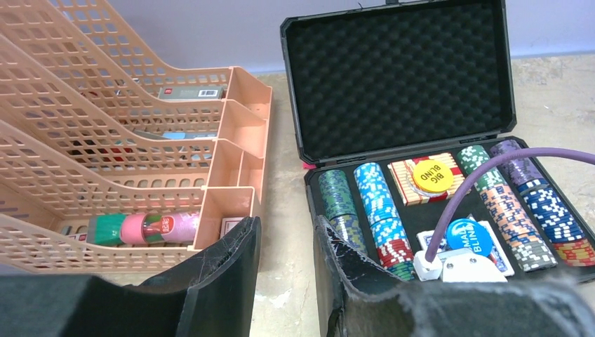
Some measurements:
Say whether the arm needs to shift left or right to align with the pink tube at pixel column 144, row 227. left
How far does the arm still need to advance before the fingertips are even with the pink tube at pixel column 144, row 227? 135 mm
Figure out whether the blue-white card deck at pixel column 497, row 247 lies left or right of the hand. right
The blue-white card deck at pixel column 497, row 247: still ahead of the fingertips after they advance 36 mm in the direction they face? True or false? true
